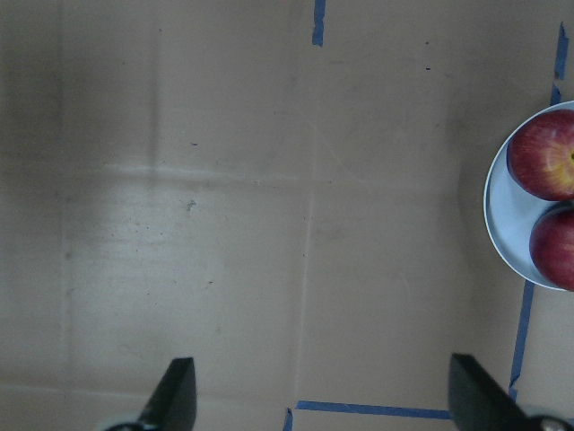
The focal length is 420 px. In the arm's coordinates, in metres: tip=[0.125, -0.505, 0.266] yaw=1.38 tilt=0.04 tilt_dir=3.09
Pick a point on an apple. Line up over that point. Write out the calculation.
Apple: at (541, 148)
Going straight down, the gripper lands at: (304, 256)
Offset right in the picture ≈ 0.198 m
Offset up in the picture ≈ 0.097 m
Picture right, in the arm's axes = (cos(yaw), sin(yaw)) = (cos(1.38), sin(1.38)) = (0.190, 0.982)
Picture up, in the arm's axes = (-sin(yaw), cos(yaw)) = (-0.982, 0.190)
Move = offset right · picture right + offset up · picture up = 0.198 · (0.190, 0.982) + 0.097 · (-0.982, 0.190) = (-0.058, 0.213) m
New position = tip + move = (0.125, -0.505) + (-0.058, 0.213) = (0.067, -0.292) m
Length of the move = √((-0.058)² + 0.213²) = 0.221 m
Lined up before moving (within 0.02 m)? 0.221 ≥ 0.02, so no
